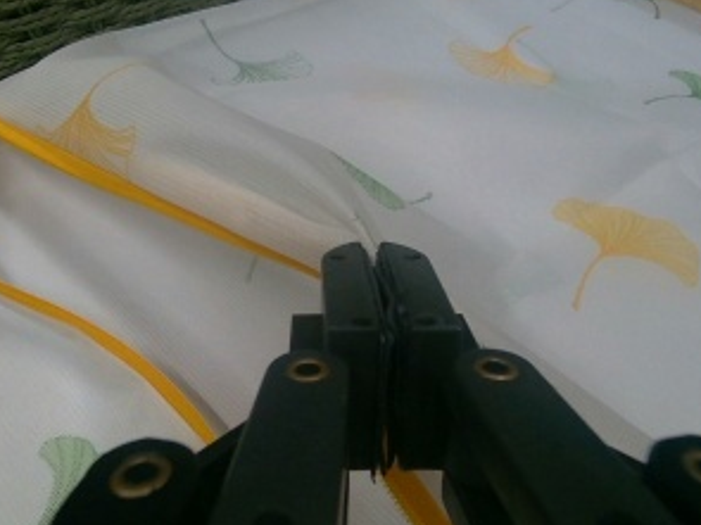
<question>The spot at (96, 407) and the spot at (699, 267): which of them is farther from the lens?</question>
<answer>My answer is the spot at (699, 267).</answer>
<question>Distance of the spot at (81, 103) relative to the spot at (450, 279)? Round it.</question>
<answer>15 cm or so.</answer>
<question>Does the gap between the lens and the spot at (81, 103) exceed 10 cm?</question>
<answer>yes</answer>
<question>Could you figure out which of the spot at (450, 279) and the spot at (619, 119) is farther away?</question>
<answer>The spot at (619, 119) is further.</answer>
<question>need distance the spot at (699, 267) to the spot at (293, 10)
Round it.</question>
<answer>Somewhere around 23 cm.</answer>
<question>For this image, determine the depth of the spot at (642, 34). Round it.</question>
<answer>It's roughly 30 cm from the lens.</answer>
